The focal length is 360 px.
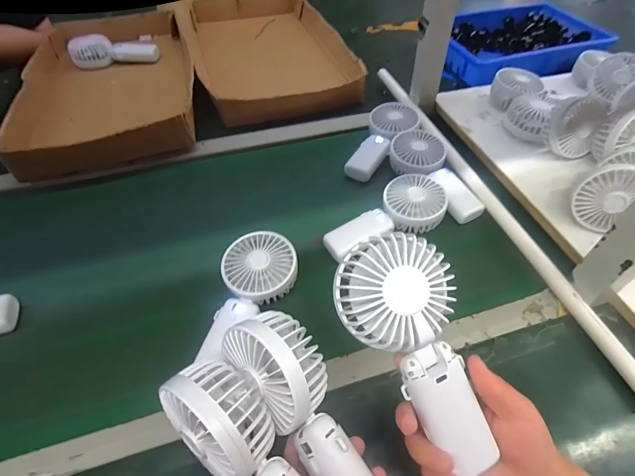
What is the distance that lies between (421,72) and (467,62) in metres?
0.191

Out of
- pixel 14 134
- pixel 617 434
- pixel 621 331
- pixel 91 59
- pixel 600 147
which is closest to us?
pixel 617 434

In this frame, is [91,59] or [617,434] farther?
[91,59]

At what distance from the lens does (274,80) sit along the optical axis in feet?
2.553

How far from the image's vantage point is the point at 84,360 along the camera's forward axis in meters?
0.516

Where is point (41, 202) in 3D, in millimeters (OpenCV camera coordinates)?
(-426, -55, 594)

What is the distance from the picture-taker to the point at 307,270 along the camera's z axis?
46.8 centimetres

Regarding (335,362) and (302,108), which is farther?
(302,108)

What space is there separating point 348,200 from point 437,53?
0.297 meters

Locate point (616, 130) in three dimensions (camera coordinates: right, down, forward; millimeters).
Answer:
(421, -151, 484)

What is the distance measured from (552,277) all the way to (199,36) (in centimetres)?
91.8

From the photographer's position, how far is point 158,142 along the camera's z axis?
606 millimetres

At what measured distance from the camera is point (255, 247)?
452 mm

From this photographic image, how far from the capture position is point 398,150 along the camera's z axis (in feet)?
1.840

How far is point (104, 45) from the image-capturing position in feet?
2.693

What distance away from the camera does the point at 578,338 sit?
0.382 meters

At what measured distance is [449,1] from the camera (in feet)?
1.772

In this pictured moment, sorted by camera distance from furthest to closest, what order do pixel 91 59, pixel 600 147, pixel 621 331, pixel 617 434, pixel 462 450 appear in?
pixel 91 59 → pixel 600 147 → pixel 621 331 → pixel 617 434 → pixel 462 450

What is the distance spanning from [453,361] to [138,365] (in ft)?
1.679

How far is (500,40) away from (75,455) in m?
1.025

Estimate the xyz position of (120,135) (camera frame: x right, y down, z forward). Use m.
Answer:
(-0.301, -0.159, 0.582)

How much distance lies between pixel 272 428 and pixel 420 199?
1.122 ft

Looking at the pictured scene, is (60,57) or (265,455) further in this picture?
(60,57)
